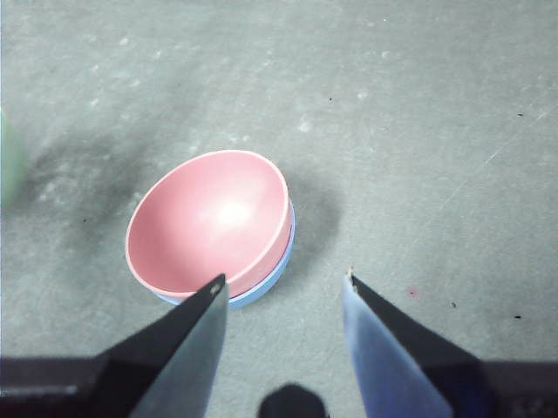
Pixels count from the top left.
the blue bowl located at (270, 279) observed depth (millimetres) = 324
distance from the red bowl located at (209, 222) to the blue bowl located at (270, 279) (millimetres) = 120
direct distance the spot at (492, 290)–the spot at (255, 362) (millimetres) = 224
depth to the spot at (297, 211) (millimetres) = 434
foreground pick, the red bowl located at (209, 222) vs the spot at (255, 362) = spot at (255, 362)
the spot at (229, 133) distance from viewpoint (millimetres) = 508
measured depth of the spot at (492, 290) (millimetres) = 359
range the spot at (213, 209) to the spot at (297, 211) (millimetres) = 92
